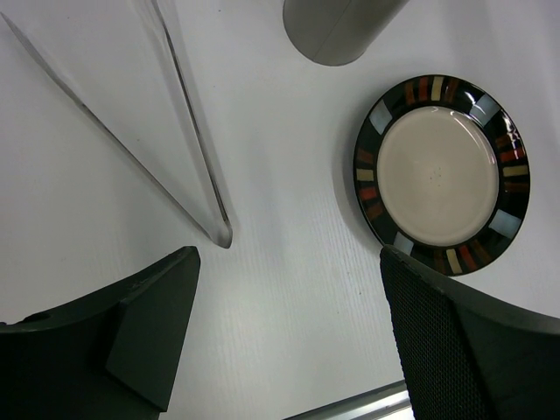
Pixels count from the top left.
which of the spot at (299, 258) and the spot at (63, 402) does the camera see from farther away
The spot at (299, 258) is further.
Compute the depth of the spot at (59, 167) in camera coordinates.
About 31.0 centimetres from the camera.
Which is nearer to us in this shot, the spot at (541, 389) or the spot at (413, 31)?
The spot at (541, 389) sits closer.
How far off is the spot at (481, 112) from whoever took this picture?
About 39.5 centimetres.
If you stretched a string from the spot at (413, 31) straight to the spot at (481, 112), how long would it be?
The distance is about 12.5 centimetres.
Find the depth of the spot at (390, 396).
Roughly 36.9 centimetres from the viewpoint.
Calculate the distance from the spot at (541, 389) to the spot at (299, 258).
About 30.0 centimetres, straight-line.
How far from the spot at (63, 402) is the spot at (390, 396)?
They're about 37.9 centimetres apart.
